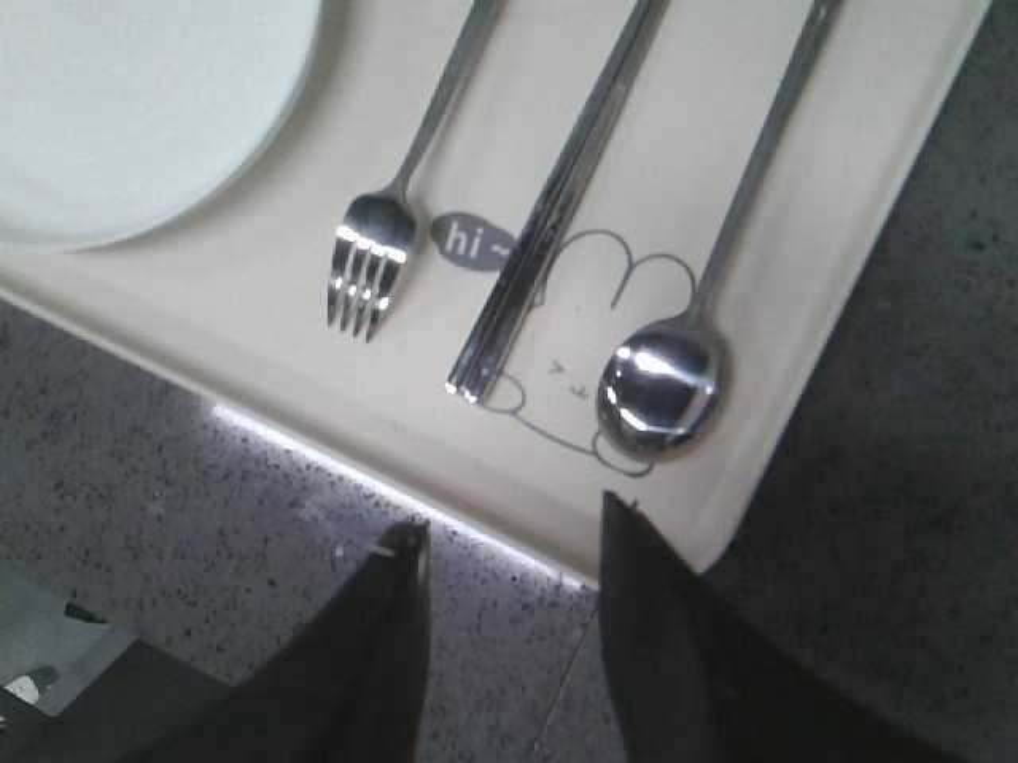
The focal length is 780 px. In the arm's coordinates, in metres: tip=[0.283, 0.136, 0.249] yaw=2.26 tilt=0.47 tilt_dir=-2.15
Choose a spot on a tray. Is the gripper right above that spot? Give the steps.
Tray: pixel (210, 301)
Going straight down, the gripper lands at: (584, 499)
Offset right in the picture: about -0.127 m
Offset up in the picture: about 0.069 m
Picture right, in the arm's axes = (cos(yaw), sin(yaw)) = (cos(2.26), sin(2.26)) = (-0.636, 0.772)
Picture up, in the arm's axes = (-sin(yaw), cos(yaw)) = (-0.772, -0.636)
Move = offset right * picture right + offset up * picture up = -0.127 * (-0.636, 0.772) + 0.069 * (-0.772, -0.636) = (0.028, -0.142) m
New position = tip + move = (0.283, 0.136) + (0.028, -0.142) = (0.311, -0.006) m
Distance to move = sqrt(0.028^2 + (-0.142)^2) = 0.145 m
Lined up (within 0.02 m)? 0.145 >= 0.02, so no
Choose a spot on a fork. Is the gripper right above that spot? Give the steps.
Fork: pixel (376, 231)
Going straight down, the gripper lands at: (584, 499)
Offset right in the picture: about -0.063 m
Offset up in the picture: about 0.087 m
Picture right, in the arm's axes = (cos(yaw), sin(yaw)) = (cos(2.26), sin(2.26)) = (-0.636, 0.772)
Picture up, in the arm's axes = (-sin(yaw), cos(yaw)) = (-0.772, -0.636)
Move = offset right * picture right + offset up * picture up = -0.063 * (-0.636, 0.772) + 0.087 * (-0.772, -0.636) = (-0.027, -0.104) m
New position = tip + move = (0.283, 0.136) + (-0.027, -0.104) = (0.256, 0.032) m
Distance to move = sqrt((-0.027)^2 + (-0.104)^2) = 0.107 m
Lined up (within 0.02 m)? 0.107 >= 0.02, so no
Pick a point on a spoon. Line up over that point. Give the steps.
Spoon: pixel (662, 382)
Going straight down, the gripper lands at: (584, 499)
Offset right in the picture: about 0.026 m
Offset up in the picture: about 0.037 m
Picture right, in the arm's axes = (cos(yaw), sin(yaw)) = (cos(2.26), sin(2.26)) = (-0.636, 0.772)
Picture up, in the arm's axes = (-sin(yaw), cos(yaw)) = (-0.772, -0.636)
Move = offset right * picture right + offset up * picture up = 0.026 * (-0.636, 0.772) + 0.037 * (-0.772, -0.636) = (-0.045, -0.003) m
New position = tip + move = (0.283, 0.136) + (-0.045, -0.003) = (0.238, 0.133) m
Distance to move = sqrt((-0.045)^2 + (-0.003)^2) = 0.045 m
Lined up to begin with (within 0.02 m)? 0.045 >= 0.02, so no
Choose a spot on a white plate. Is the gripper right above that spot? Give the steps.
White plate: pixel (135, 104)
Going straight down, the gripper lands at: (584, 499)
Offset right in the picture: about -0.153 m
Offset up in the picture: about 0.140 m
Picture right, in the arm's axes = (cos(yaw), sin(yaw)) = (cos(2.26), sin(2.26)) = (-0.636, 0.772)
Picture up, in the arm's axes = (-sin(yaw), cos(yaw)) = (-0.772, -0.636)
Move = offset right * picture right + offset up * picture up = -0.153 * (-0.636, 0.772) + 0.140 * (-0.772, -0.636) = (-0.011, -0.207) m
New position = tip + move = (0.283, 0.136) + (-0.011, -0.207) = (0.272, -0.071) m
Distance to move = sqrt((-0.011)^2 + (-0.207)^2) = 0.207 m
Lined up (within 0.02 m)? 0.207 >= 0.02, so no
